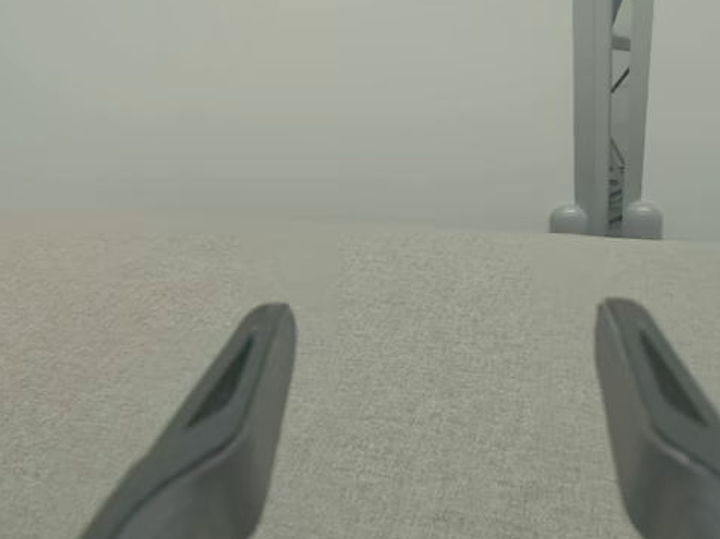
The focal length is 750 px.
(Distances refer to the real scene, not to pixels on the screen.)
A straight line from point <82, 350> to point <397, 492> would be twenty-one centimetres long.
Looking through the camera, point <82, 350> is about forty-two centimetres away.
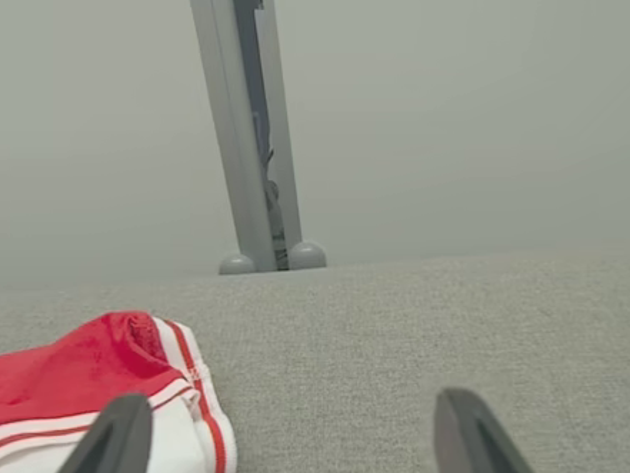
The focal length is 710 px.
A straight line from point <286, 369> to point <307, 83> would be forty-one centimetres long.
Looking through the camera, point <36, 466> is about twenty-one centimetres away.
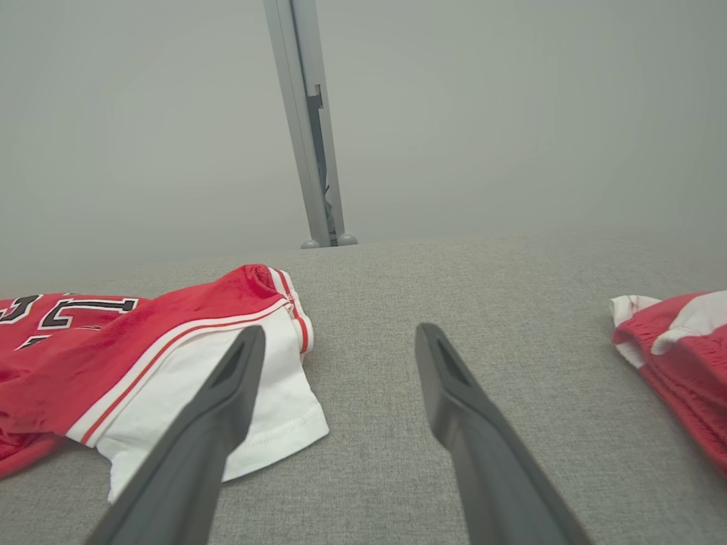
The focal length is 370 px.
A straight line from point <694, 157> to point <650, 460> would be seventy centimetres long.
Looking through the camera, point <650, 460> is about eighteen centimetres away.
